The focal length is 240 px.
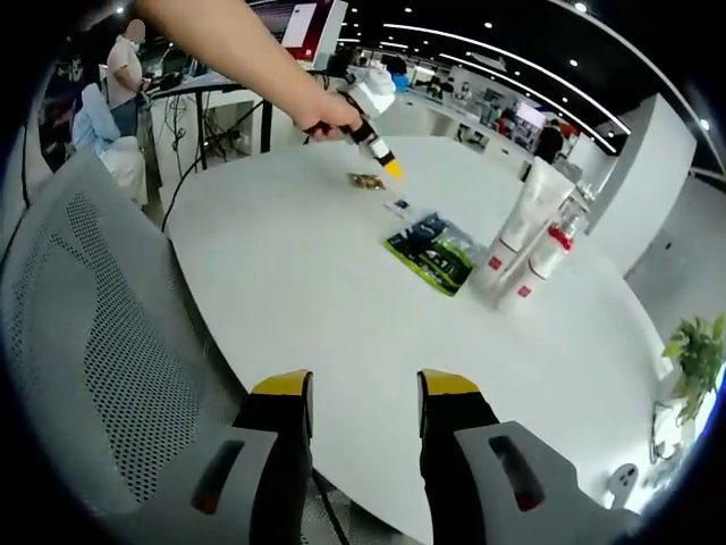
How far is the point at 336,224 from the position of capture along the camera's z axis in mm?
327

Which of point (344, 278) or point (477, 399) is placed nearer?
point (477, 399)

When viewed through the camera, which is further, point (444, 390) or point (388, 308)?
point (388, 308)

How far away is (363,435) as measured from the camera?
0.158m

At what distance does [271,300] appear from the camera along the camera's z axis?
0.736 feet

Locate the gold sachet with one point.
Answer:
[365,179]

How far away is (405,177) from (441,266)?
0.268 metres

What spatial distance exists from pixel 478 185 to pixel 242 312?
0.663m

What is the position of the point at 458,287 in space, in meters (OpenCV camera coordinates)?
(0.121, 0.025, 0.294)

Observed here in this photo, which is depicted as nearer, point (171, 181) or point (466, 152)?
point (466, 152)

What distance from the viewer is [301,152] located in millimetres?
471

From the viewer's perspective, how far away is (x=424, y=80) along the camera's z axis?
3.656m

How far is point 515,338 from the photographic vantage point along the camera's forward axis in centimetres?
25.9

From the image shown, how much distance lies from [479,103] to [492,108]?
0.340 meters

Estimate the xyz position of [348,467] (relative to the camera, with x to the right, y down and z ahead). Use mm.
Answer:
(-12, 152, 137)

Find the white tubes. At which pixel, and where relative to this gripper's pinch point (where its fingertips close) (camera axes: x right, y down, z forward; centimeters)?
[520, 239], offset (17.1, -9.0, 11.1)

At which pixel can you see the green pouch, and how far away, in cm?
(431, 252), 32.7 cm

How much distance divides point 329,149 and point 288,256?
36.5cm

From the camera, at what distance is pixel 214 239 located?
10.11 inches

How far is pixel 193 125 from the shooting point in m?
1.039

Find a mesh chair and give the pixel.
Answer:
(85,341)
